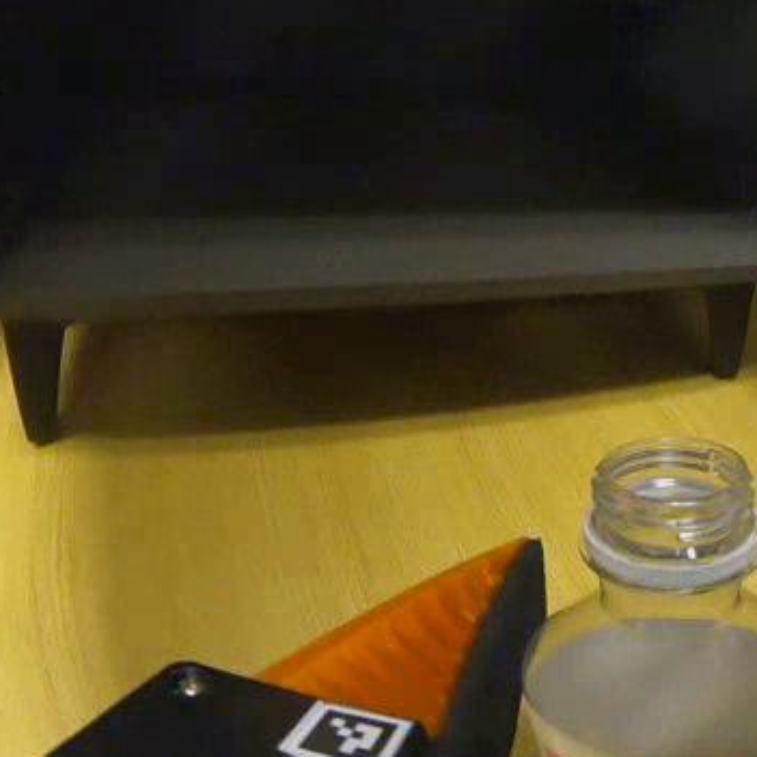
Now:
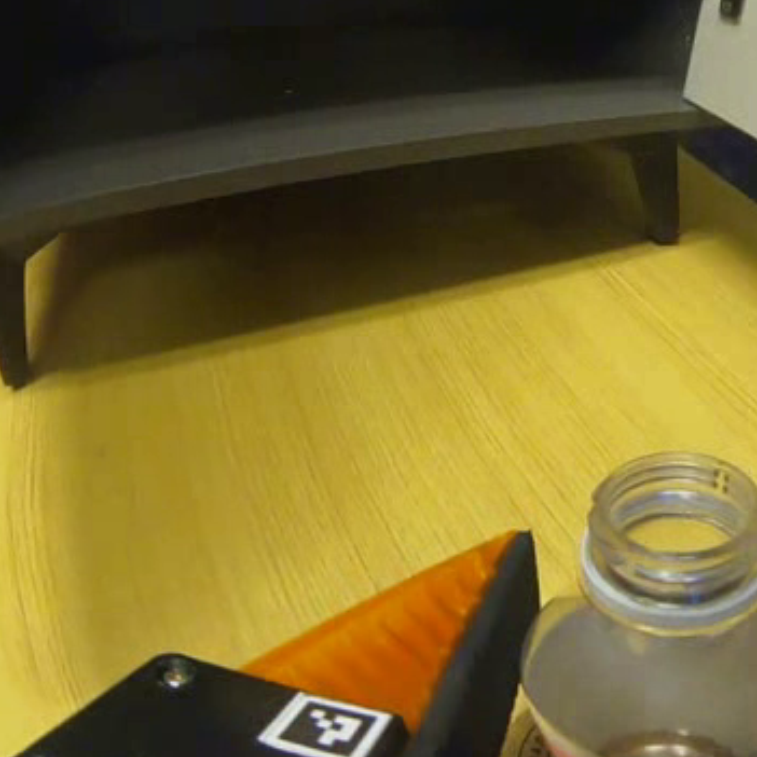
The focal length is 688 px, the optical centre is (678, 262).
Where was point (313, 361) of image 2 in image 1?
[364, 473]
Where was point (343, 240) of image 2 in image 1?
[399, 334]
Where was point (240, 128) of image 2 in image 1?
[313, 223]
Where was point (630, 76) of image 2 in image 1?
[717, 211]
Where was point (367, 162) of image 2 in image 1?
[451, 289]
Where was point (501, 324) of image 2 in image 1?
[558, 454]
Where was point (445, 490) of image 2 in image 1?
hidden
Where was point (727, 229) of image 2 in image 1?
out of view
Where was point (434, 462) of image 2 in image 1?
hidden
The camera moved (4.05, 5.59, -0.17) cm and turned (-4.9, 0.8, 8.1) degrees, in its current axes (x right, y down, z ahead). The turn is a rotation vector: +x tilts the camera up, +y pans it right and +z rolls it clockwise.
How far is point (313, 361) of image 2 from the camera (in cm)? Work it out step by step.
Match in image 1: (364, 473)
Lens distortion: too large to triangulate
Estimated depth: about 30.7 cm
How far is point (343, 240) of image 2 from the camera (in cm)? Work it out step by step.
Match in image 1: (399, 334)
Lens distortion: too large to triangulate
Estimated depth: about 39.9 cm
